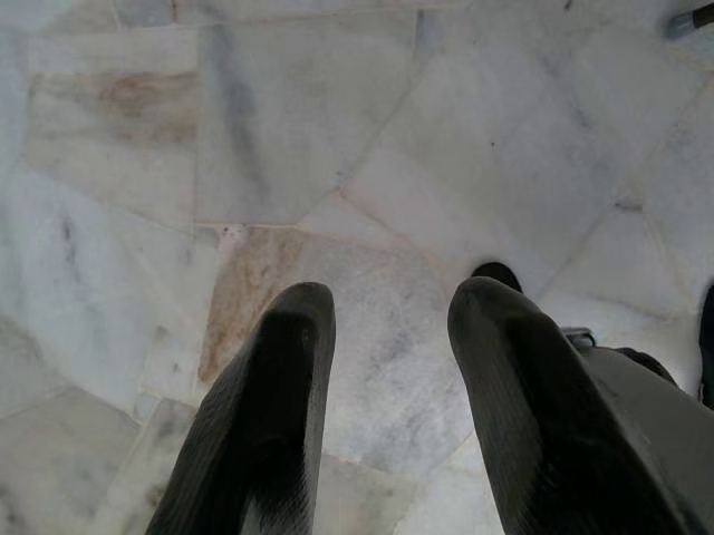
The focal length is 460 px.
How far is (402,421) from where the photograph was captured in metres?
0.679

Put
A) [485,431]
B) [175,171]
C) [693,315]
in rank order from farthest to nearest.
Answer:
[175,171]
[693,315]
[485,431]

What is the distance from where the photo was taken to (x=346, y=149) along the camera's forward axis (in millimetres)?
682

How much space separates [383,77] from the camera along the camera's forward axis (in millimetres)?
667

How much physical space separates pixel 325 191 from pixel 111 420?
561 mm

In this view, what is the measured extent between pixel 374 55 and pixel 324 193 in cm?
21.7

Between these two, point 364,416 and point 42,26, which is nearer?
point 364,416

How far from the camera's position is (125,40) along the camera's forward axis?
76.7 centimetres

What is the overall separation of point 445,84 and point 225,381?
0.664m

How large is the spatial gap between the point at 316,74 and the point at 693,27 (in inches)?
19.79

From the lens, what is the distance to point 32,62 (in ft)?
2.707

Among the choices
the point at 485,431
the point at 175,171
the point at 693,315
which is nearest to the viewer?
the point at 485,431

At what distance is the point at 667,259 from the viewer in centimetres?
60.5

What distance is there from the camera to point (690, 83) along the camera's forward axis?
1.962 feet

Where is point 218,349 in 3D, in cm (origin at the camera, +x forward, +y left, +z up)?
(74.3, 23.0, -13.3)

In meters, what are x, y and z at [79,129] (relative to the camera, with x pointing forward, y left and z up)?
(0.796, 0.491, 0.245)

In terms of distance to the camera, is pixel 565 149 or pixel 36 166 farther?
pixel 36 166

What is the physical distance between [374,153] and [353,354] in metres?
0.305

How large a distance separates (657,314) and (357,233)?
1.405 feet

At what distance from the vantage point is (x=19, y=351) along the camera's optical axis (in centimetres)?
84.7

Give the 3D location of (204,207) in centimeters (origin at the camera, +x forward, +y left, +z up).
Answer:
(73.6, 25.0, 9.8)

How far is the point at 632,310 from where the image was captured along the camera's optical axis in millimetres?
615

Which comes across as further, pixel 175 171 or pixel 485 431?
pixel 175 171
